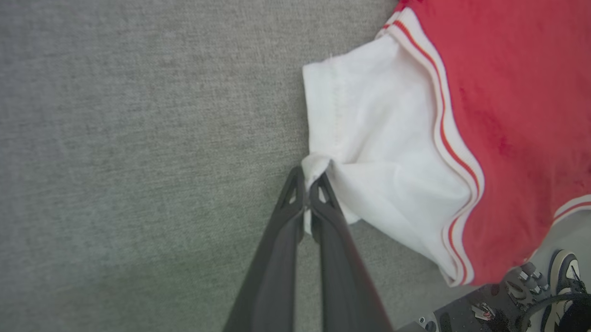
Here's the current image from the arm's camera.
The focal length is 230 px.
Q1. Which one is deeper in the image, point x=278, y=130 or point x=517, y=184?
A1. point x=517, y=184

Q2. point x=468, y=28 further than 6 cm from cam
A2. yes

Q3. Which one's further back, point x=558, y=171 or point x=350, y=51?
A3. point x=558, y=171

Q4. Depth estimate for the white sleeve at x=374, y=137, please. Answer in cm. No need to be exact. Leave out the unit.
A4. 11

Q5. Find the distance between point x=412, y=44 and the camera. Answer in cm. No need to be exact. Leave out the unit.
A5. 11

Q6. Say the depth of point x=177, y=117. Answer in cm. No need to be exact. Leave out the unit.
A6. 9

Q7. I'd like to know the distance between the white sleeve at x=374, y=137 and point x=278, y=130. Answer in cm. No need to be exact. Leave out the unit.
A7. 5

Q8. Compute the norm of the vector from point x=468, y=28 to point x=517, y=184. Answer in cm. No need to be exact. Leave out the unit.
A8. 11

